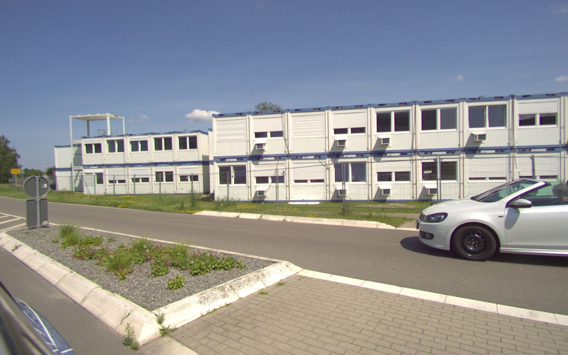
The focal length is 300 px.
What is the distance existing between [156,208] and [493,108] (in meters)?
19.5

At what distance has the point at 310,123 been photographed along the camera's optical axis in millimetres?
18007

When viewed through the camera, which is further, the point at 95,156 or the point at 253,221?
the point at 95,156

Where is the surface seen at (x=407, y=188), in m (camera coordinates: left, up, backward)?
(-7.04, -0.61, -17.19)

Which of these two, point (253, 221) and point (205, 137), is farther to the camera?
point (205, 137)

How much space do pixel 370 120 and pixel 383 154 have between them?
2.06m

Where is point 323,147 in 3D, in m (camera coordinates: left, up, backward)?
(-2.35, 1.73, -17.89)

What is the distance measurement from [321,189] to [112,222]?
445 inches

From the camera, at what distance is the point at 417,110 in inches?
666

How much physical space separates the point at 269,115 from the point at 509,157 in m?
13.5

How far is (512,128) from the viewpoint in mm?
16080

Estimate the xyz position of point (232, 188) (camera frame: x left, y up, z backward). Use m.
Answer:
(3.26, -0.69, -18.94)

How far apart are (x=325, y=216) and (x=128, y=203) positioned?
10810 millimetres

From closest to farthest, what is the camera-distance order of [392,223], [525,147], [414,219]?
[392,223] → [414,219] → [525,147]

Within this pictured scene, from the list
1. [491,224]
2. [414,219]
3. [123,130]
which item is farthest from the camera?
[123,130]

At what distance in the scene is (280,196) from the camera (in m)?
18.4

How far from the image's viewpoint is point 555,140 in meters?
15.9

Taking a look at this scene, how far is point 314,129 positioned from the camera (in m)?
18.0

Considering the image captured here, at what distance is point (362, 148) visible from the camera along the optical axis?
1753 centimetres

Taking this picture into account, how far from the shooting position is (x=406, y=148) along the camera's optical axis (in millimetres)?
17056

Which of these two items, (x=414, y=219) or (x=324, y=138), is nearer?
(x=414, y=219)

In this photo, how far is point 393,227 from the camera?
8115 millimetres

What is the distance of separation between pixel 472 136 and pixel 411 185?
4070 mm
